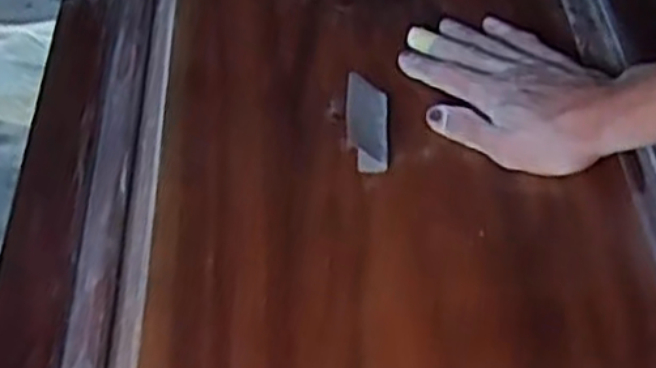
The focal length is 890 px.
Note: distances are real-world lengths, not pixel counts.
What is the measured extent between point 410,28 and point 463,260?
0.218m

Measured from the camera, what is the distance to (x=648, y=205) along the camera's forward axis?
1.827 feet

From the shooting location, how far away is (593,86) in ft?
1.865

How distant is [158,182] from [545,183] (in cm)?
26.7

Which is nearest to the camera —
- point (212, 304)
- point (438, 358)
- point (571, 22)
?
point (438, 358)

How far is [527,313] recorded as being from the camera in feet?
1.718

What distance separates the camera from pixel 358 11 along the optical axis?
72.8 cm

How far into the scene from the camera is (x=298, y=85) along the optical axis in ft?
2.238

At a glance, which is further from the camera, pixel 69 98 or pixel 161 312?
pixel 69 98

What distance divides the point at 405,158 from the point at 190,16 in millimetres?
245

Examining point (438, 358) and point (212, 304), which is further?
point (212, 304)

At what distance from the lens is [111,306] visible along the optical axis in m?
0.566

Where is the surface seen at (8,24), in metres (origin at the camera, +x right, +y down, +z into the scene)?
(-0.396, -0.199, 1.136)

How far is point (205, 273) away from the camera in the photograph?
569mm

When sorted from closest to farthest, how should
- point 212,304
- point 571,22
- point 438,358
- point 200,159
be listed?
point 438,358 → point 212,304 → point 200,159 → point 571,22

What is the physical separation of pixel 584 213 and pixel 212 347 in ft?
0.821

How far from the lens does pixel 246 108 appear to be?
66.8 centimetres

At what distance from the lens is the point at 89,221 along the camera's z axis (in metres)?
0.599

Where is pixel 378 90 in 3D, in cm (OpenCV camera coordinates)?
(3.7, -6.8, 64.5)

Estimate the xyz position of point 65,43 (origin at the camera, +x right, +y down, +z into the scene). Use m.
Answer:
(-0.202, -0.108, 0.702)

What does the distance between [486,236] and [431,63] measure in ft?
0.505

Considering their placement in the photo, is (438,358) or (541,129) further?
(541,129)

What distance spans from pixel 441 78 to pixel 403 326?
0.202 metres
